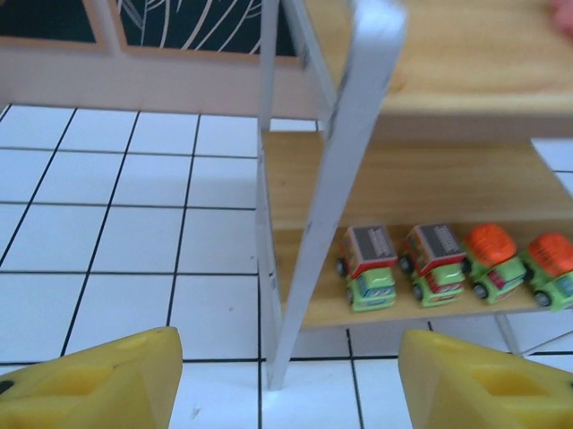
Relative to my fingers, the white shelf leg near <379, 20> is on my right.
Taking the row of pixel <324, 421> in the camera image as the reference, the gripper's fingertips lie above it.
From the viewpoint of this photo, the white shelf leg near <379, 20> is 7 cm away.
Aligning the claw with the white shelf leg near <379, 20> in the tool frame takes 2 cm right and 8 cm up.
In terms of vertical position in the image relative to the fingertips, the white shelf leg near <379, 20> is further up.
